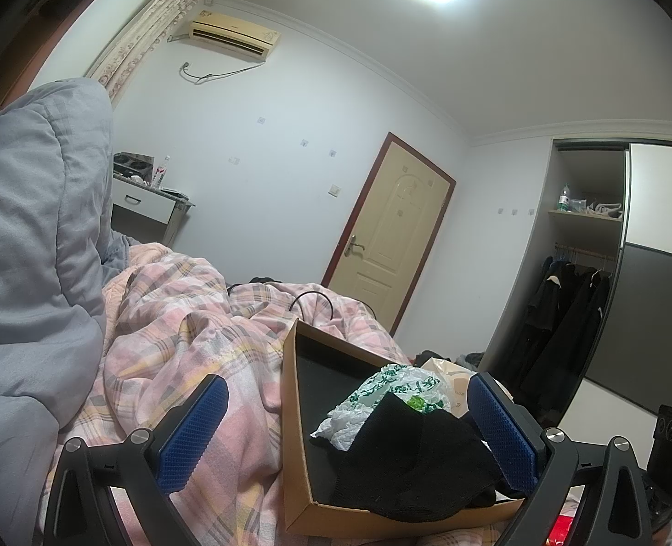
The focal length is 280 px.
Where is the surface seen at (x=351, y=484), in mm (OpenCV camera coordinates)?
(7, 118, 126)

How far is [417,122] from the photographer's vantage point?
246.0cm

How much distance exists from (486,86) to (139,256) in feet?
8.899

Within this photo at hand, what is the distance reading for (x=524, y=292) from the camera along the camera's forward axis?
1217 mm

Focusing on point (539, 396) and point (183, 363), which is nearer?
point (183, 363)

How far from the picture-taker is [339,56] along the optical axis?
2.056 meters

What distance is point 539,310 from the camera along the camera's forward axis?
3.592 ft

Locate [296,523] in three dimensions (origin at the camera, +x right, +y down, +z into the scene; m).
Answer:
(-0.021, 0.118, 0.094)

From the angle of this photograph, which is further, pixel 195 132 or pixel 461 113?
pixel 461 113

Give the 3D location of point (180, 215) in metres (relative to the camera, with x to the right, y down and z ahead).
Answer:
(-1.091, -0.420, 1.749)

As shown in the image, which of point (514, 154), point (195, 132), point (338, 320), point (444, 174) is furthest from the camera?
point (444, 174)

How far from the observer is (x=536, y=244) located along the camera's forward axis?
1213 millimetres

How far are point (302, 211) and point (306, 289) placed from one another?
162.7cm

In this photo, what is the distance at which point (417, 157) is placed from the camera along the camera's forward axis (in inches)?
98.94

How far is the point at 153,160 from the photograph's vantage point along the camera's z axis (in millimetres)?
1616

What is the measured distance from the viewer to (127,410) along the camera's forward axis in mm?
163

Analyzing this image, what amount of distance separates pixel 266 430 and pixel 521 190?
2557mm

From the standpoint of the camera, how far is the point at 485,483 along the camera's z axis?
117mm

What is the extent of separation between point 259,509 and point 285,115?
2414 mm

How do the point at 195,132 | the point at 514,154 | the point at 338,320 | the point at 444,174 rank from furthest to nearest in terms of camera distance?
the point at 444,174
the point at 514,154
the point at 195,132
the point at 338,320

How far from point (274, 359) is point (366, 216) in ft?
7.447

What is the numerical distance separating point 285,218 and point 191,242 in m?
0.766

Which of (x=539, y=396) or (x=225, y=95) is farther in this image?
(x=225, y=95)
